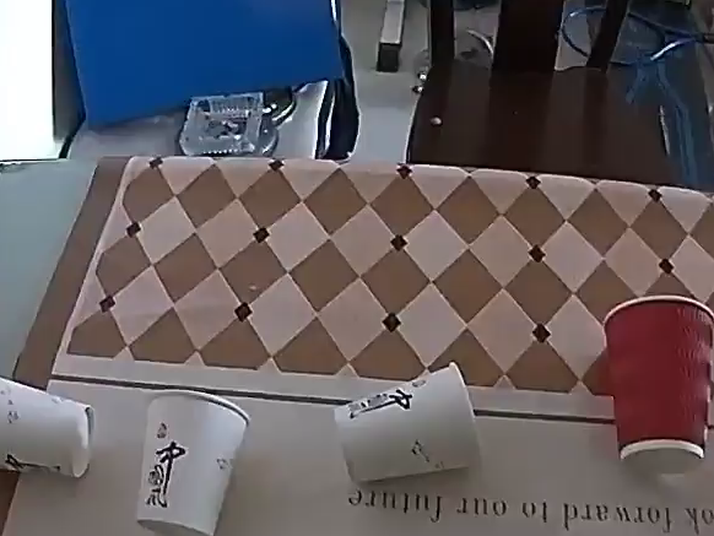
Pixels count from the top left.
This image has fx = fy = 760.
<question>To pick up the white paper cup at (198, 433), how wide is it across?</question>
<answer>6 cm</answer>
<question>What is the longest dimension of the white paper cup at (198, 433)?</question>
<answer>9 cm</answer>
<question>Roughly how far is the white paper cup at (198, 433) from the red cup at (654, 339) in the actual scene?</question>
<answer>32 cm</answer>
